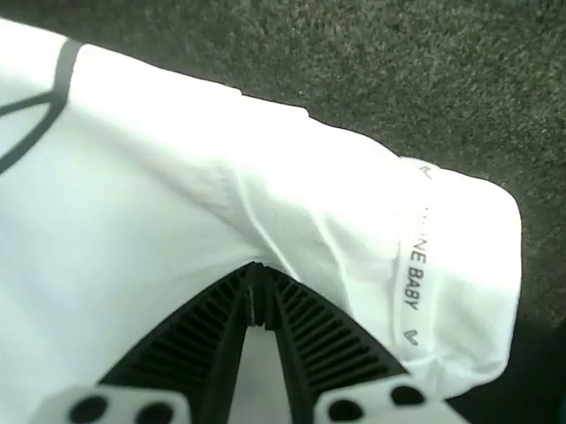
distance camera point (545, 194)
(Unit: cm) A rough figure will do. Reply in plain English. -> The depth of point (545, 194) is 13 cm.
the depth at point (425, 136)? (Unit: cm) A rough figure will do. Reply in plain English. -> The camera's distance to point (425, 136) comes out to 13 cm.
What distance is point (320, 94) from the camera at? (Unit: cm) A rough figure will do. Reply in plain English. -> The camera's distance to point (320, 94) comes out to 12 cm.
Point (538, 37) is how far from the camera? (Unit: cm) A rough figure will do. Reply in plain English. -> Measured from the camera, point (538, 37) is 12 cm away.
